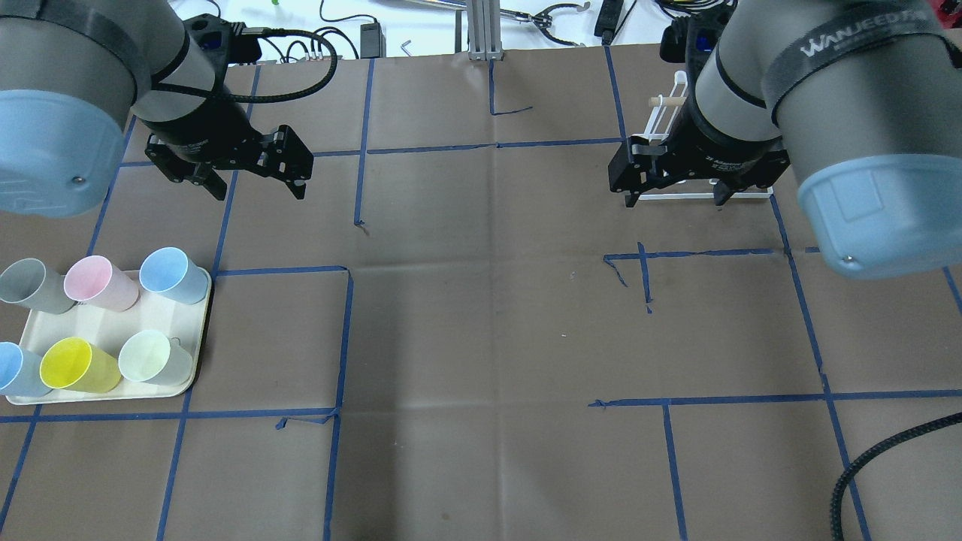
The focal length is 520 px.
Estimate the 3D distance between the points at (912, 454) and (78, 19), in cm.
102.3
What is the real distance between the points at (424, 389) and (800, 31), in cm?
66.5
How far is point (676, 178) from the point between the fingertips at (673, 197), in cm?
8.4
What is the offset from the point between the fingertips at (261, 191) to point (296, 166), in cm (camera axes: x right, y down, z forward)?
6.5, -1.4, -7.2
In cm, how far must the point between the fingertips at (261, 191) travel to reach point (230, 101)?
15.0
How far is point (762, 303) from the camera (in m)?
0.830
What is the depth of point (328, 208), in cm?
94.8
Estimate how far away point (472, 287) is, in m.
0.865
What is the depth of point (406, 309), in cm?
86.2
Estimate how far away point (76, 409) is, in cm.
82.7
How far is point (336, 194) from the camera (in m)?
0.953
